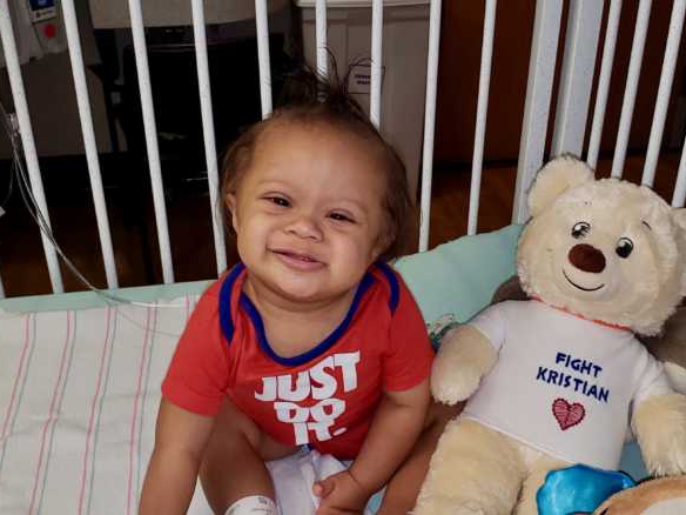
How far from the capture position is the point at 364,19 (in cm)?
213

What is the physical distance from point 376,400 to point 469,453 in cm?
14

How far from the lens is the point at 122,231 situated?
97.1 inches

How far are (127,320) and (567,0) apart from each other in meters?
1.72

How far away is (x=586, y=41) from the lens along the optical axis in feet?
4.03

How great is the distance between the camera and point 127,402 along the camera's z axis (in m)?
1.19

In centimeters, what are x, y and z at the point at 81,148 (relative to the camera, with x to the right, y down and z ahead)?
(-84, -35, 275)

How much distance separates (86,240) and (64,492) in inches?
55.9

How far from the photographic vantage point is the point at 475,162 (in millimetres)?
1293

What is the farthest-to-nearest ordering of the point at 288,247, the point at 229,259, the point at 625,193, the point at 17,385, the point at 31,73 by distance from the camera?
the point at 31,73 → the point at 229,259 → the point at 17,385 → the point at 625,193 → the point at 288,247

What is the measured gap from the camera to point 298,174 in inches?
32.9

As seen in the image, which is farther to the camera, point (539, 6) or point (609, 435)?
point (539, 6)

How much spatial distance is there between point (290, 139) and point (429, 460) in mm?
421

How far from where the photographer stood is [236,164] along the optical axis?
915 millimetres

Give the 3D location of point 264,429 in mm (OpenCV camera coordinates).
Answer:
(-93, 206, 1013)

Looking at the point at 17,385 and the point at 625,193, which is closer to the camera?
the point at 625,193

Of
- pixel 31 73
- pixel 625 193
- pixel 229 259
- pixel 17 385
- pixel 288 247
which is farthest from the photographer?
pixel 31 73

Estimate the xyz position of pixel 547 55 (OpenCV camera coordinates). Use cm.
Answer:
(31, -30, 125)

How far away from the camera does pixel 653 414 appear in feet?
3.03

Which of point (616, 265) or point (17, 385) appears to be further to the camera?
point (17, 385)

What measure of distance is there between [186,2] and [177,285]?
2.17 ft

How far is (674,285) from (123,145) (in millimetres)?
2124

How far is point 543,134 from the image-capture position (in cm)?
131
